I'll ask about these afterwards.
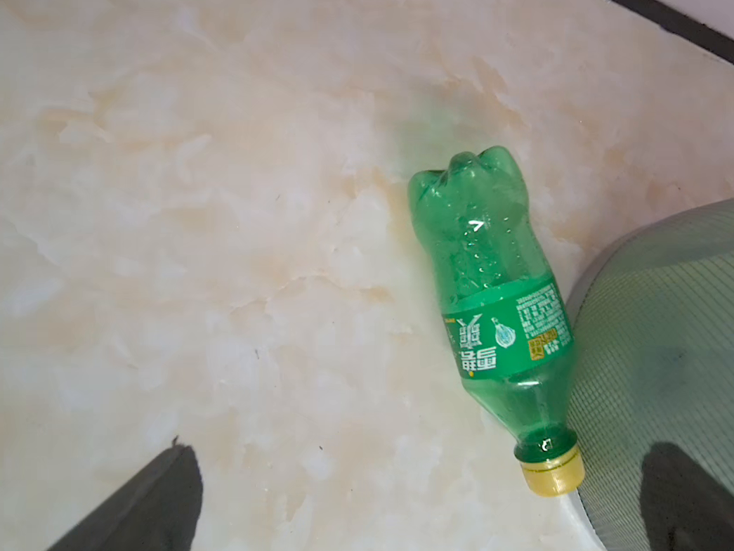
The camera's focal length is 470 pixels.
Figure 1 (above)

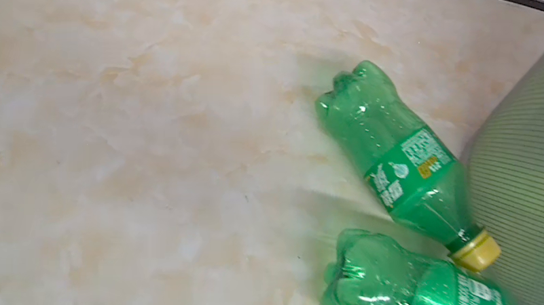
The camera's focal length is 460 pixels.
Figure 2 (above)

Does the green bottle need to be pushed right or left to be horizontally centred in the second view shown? Left.
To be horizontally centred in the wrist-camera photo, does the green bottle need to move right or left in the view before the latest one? Left.
